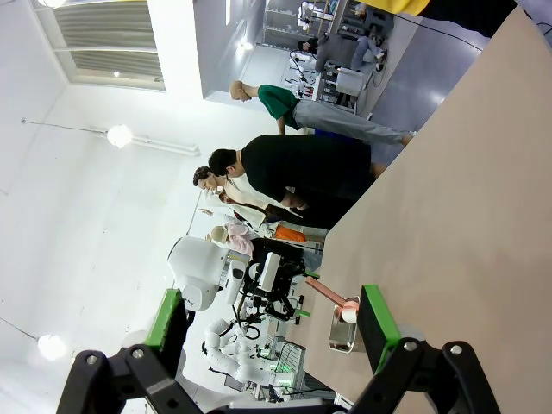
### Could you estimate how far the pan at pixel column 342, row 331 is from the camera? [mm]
Maybe 749 mm.

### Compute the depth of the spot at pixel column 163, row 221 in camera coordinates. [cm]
Roughly 405.2 cm from the viewpoint.

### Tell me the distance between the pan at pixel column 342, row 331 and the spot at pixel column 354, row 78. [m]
~4.196 m

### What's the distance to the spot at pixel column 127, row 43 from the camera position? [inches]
About 126.8 in from the camera.

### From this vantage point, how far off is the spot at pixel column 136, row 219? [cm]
About 396.6 cm.

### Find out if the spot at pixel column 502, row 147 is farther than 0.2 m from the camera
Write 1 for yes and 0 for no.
1

